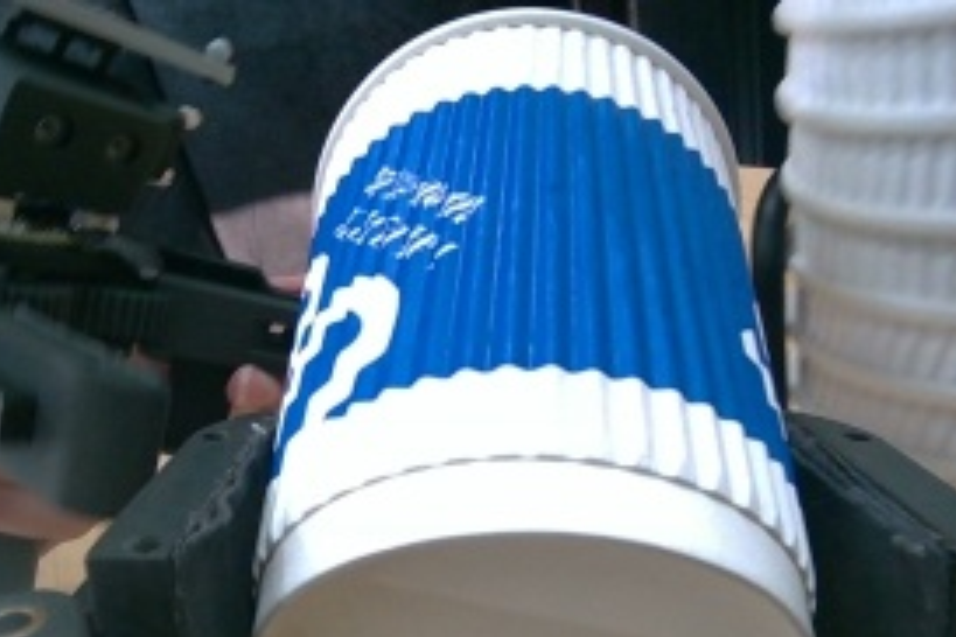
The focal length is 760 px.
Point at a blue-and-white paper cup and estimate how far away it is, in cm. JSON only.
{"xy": [537, 631], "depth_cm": 7.2}
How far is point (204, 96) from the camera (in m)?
1.107
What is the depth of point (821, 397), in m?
0.149
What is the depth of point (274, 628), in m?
0.073
